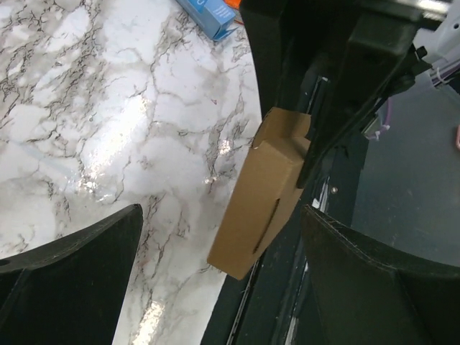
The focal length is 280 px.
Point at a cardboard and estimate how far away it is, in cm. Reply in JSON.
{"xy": [266, 195], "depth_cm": 16.2}
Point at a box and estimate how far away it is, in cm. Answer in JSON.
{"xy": [213, 16], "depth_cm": 37.7}
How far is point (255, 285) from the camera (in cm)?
33.4
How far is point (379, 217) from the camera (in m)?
0.46
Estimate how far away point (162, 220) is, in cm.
30.6
